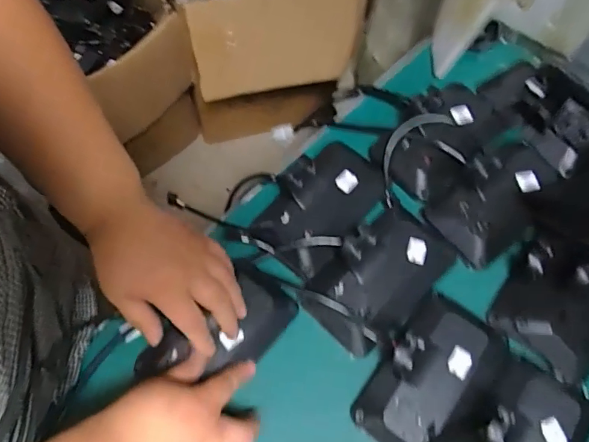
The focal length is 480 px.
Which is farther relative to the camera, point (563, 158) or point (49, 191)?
point (563, 158)

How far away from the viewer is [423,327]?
1.598ft

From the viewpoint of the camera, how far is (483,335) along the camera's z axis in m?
0.478

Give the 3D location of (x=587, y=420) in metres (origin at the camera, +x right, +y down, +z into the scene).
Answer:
(0.267, 0.182, 0.455)

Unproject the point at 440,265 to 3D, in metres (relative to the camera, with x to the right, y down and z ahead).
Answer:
(0.153, 0.047, 0.517)

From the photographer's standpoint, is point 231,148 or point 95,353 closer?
point 95,353

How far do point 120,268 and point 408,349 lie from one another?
0.265 m

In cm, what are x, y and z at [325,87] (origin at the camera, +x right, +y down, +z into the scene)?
(8.0, -34.7, 125.6)

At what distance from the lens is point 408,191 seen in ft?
1.853

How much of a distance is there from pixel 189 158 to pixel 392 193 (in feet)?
3.581

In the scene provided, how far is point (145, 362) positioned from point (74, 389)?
3.01 inches

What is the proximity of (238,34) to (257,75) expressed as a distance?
107mm

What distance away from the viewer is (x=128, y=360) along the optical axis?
0.477 metres

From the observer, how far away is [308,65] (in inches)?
44.06

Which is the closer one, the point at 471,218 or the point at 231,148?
the point at 471,218

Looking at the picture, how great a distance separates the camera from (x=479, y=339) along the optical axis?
1.560 ft

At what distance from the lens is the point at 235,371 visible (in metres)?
0.437

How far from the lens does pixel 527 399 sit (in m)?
0.456

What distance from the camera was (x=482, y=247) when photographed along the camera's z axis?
52.5 cm

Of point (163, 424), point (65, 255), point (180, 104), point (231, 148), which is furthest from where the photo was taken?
point (231, 148)

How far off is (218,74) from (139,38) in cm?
20.2

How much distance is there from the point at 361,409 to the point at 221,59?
933 mm

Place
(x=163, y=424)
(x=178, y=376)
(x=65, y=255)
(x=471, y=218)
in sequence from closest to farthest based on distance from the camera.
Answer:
(x=163, y=424) < (x=178, y=376) < (x=65, y=255) < (x=471, y=218)
